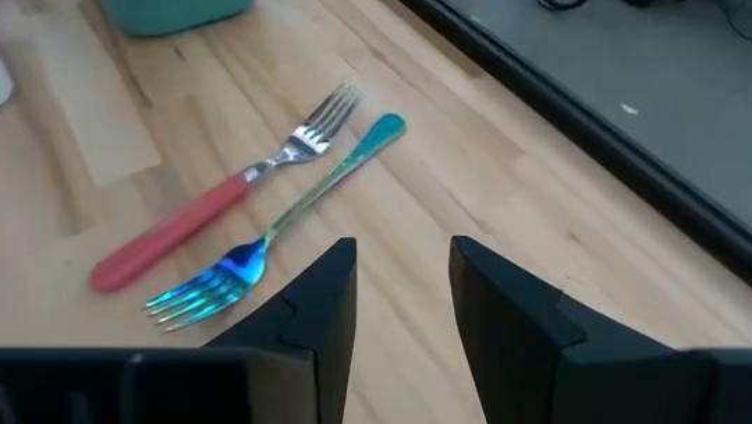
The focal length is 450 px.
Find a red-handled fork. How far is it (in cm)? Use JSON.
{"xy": [126, 264], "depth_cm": 23.9}
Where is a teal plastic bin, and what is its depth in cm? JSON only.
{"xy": [156, 0], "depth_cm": 33.9}
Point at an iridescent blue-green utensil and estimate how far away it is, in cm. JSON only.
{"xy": [194, 300], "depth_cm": 23.3}
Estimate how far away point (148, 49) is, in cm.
35.9
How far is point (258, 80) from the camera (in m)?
0.346
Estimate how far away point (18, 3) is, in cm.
38.5
